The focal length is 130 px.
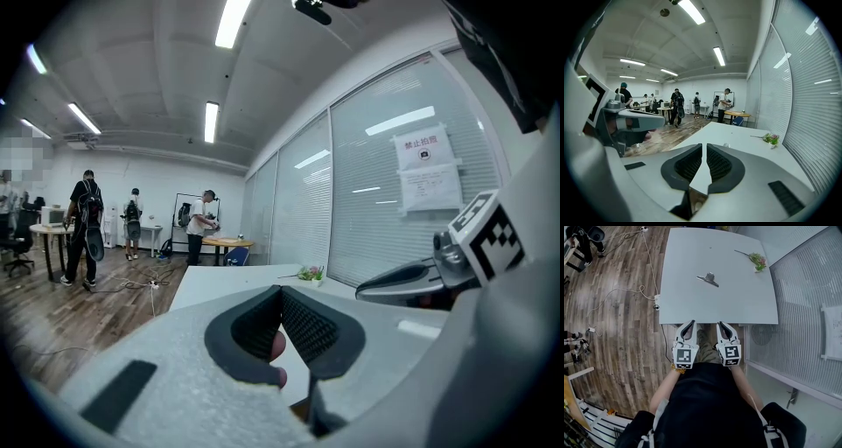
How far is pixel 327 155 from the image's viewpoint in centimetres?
113.5

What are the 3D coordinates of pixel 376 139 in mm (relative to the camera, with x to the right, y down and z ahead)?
(674, -581, 720)

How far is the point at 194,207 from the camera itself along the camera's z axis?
2.23 m

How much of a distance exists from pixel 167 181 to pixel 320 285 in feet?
14.62

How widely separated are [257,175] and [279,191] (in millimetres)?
1337

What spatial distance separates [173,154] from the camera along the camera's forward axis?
9.002ft

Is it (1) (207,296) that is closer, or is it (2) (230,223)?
(1) (207,296)

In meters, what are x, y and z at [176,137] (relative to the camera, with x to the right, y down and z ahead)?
(-3.067, -2.479, 2.894)

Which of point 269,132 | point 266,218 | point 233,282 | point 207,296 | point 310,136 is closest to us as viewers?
point 207,296

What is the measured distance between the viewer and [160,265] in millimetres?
2226

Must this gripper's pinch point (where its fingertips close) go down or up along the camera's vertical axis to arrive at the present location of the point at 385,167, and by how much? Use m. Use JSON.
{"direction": "up", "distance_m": 0.402}

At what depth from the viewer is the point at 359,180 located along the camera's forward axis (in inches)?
33.30

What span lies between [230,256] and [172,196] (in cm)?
306.8

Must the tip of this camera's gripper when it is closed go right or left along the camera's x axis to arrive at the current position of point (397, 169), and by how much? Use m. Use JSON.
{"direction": "right", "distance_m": 0.693}

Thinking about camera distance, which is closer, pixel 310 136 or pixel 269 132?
pixel 310 136

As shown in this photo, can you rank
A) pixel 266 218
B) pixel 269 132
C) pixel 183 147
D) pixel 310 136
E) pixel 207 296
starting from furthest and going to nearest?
pixel 183 147, pixel 269 132, pixel 266 218, pixel 310 136, pixel 207 296

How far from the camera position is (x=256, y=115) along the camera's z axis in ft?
8.67

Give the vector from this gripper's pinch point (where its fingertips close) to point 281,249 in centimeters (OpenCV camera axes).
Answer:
(1.1, 30.6, 156.9)

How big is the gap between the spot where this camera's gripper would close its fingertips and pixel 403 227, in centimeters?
82.9

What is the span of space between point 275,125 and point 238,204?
8.159 ft

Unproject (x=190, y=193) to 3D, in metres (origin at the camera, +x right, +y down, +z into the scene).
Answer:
(-2.617, -0.817, 3.360)

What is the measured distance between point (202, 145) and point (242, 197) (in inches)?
79.21

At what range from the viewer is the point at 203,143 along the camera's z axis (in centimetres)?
329.6

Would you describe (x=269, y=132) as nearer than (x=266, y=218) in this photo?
No

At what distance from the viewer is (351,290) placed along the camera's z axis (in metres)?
0.75

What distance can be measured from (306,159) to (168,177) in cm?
392.6

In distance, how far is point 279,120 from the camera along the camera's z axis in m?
2.25
